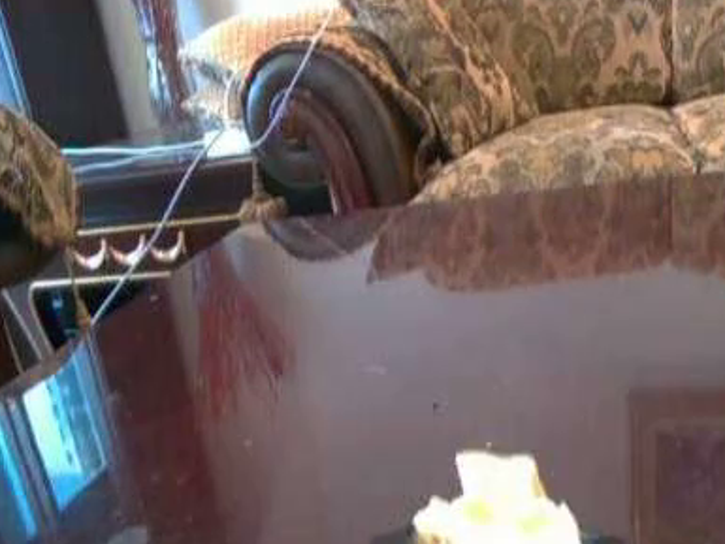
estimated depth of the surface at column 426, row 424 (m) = 0.301
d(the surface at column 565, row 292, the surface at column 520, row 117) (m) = 1.045
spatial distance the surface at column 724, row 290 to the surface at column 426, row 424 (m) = 0.218
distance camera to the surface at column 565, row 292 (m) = 0.412
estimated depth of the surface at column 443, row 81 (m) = 1.219
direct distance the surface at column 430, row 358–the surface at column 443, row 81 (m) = 0.919
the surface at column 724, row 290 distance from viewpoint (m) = 0.366
